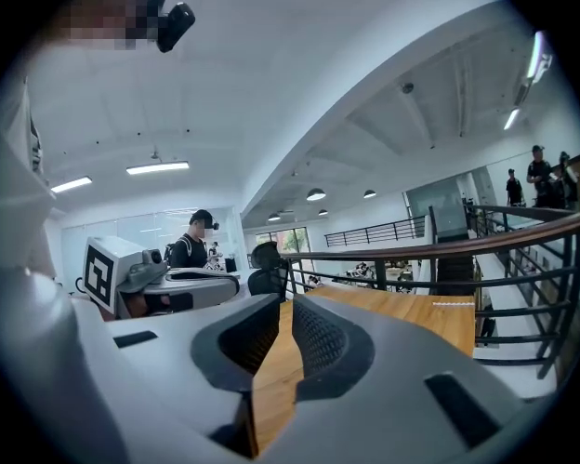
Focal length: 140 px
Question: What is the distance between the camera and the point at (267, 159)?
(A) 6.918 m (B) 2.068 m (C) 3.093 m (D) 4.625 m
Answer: B

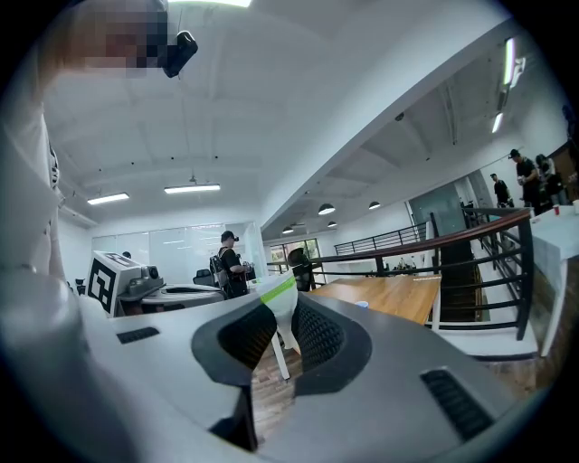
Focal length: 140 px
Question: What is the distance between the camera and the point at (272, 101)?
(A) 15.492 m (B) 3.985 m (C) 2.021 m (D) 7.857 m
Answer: C

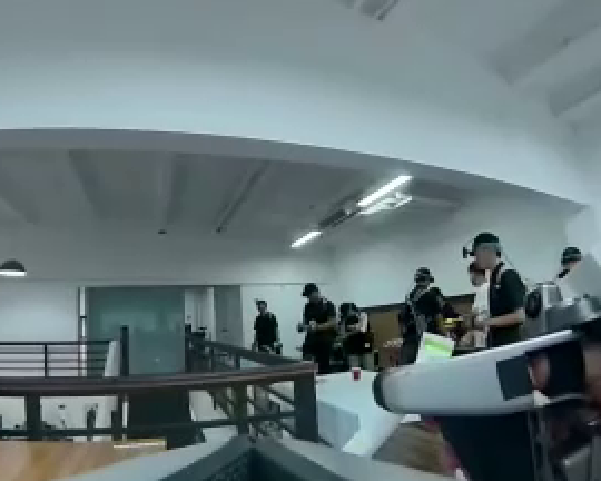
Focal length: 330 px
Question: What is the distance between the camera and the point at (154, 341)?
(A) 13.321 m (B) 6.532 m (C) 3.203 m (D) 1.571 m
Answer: B

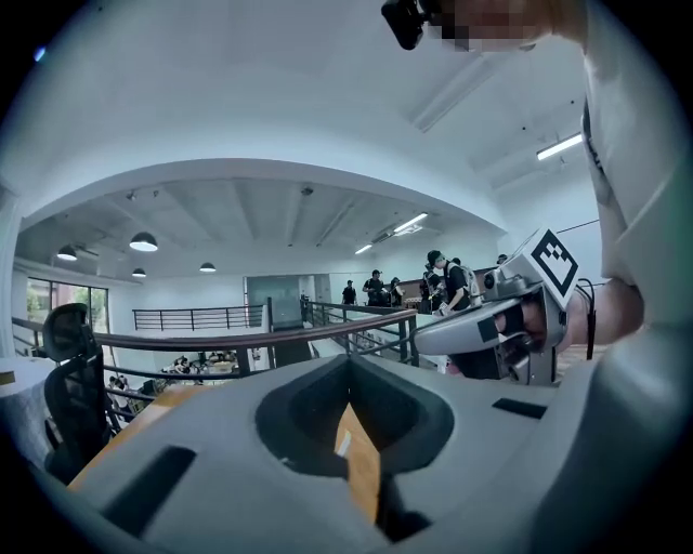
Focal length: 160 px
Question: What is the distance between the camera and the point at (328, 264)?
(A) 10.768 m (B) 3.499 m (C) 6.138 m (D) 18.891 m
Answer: C

